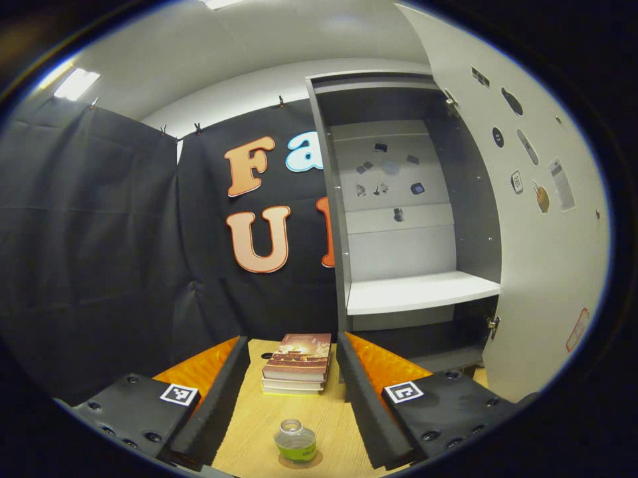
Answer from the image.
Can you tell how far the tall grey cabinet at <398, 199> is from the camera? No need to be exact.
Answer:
0.63 meters
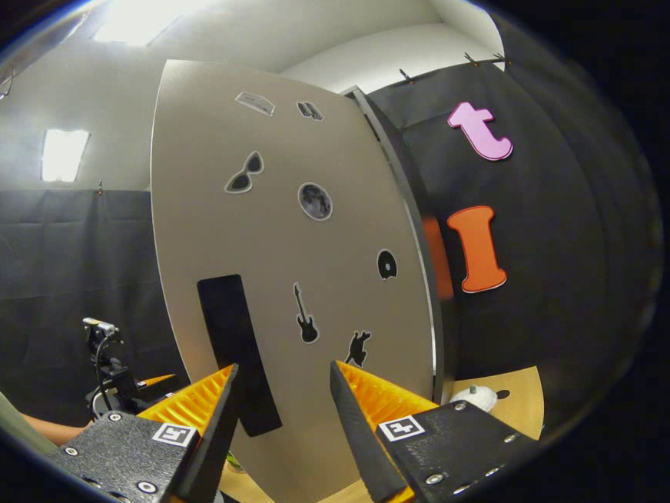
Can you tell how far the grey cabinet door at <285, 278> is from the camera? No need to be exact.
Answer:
0.17 meters
